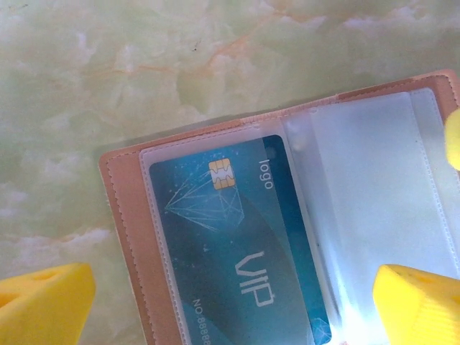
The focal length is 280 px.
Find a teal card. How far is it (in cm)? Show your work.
Position in the image: (230, 266)
Edges: (165, 262), (306, 229)
Apparent size = √((306 − 165)² + (262 − 229)²) = 145 px
Actual size ≈ 5.9 cm
Depth = focal length × actual size ÷ apparent size = 280 × 5.9 ÷ 145 = 11.4 cm
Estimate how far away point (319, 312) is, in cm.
11.6
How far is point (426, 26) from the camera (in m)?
0.133
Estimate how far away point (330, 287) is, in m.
0.117
